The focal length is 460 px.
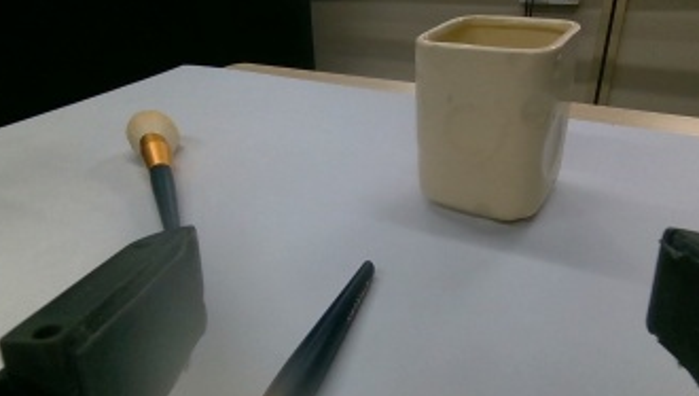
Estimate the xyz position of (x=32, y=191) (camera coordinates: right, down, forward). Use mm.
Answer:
(-256, -5, 391)

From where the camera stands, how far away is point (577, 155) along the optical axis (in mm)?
354

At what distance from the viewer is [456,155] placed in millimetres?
276

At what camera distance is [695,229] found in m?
0.26

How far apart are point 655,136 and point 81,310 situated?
429mm

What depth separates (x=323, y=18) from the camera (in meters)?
1.76

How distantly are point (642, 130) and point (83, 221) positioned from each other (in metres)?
0.45

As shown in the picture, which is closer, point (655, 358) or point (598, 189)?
point (655, 358)

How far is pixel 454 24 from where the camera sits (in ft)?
0.97

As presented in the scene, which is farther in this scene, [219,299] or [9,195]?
[9,195]

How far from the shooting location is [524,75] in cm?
23.1

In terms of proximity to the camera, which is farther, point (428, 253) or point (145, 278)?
point (428, 253)

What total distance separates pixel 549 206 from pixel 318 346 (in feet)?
0.60

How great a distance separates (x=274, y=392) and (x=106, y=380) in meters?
0.13

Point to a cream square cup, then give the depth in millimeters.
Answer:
(490, 117), 251 millimeters

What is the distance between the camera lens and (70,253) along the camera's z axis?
30.9cm

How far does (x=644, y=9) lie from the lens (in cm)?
121.5

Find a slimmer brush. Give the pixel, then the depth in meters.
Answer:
(299, 371), 0.191 meters

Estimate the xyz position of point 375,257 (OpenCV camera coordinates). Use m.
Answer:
(0.016, 0.035, 0.272)
